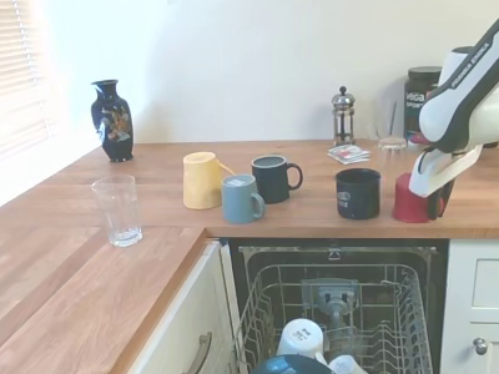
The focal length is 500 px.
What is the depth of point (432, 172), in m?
0.884
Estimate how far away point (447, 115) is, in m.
0.736
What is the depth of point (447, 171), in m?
0.929
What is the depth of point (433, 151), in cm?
88.9
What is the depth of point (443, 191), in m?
0.975
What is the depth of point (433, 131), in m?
0.761
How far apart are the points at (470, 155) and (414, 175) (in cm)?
15.6
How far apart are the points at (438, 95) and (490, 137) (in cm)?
11.0
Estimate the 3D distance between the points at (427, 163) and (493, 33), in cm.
28.0
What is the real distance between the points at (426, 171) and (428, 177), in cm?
1.2
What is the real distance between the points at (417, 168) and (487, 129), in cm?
16.5
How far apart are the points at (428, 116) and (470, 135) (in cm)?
6.9
